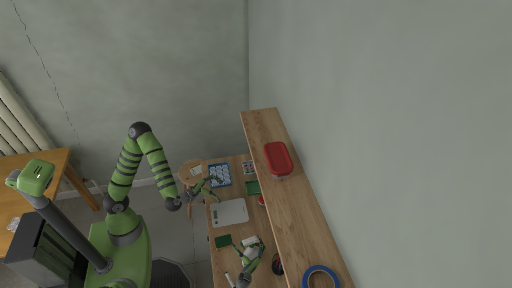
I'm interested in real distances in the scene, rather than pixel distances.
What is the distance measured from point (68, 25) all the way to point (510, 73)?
2.064 meters

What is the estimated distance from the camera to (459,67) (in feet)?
1.336

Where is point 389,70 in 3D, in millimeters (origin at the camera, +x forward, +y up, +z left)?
(559, 148, -268)

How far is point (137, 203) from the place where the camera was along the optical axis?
2.685 metres

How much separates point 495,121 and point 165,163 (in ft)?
3.839

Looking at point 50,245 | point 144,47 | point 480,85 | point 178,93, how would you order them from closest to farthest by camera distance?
1. point 480,85
2. point 50,245
3. point 144,47
4. point 178,93

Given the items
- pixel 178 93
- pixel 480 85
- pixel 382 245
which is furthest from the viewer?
pixel 178 93

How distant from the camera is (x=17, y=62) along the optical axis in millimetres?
1761

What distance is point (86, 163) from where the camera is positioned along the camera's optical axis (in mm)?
2470

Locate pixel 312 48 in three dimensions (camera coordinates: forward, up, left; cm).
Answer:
(91.4, 31.4, -18.6)

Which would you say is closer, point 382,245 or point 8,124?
point 382,245

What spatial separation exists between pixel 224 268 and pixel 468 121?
1374 millimetres

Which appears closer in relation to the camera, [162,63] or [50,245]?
[50,245]

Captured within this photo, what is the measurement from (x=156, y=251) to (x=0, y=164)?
4.332 ft

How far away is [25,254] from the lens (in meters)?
1.014

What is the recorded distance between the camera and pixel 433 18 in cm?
43.8

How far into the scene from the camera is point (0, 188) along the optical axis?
6.215 ft

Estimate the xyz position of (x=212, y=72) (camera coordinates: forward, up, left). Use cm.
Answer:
(210.9, 54.2, 33.0)

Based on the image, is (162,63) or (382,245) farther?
(162,63)

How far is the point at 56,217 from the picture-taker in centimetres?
100.8

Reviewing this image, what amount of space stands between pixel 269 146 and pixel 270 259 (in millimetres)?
706

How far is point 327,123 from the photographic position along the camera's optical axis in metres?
0.887

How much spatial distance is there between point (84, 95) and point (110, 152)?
60.4 centimetres
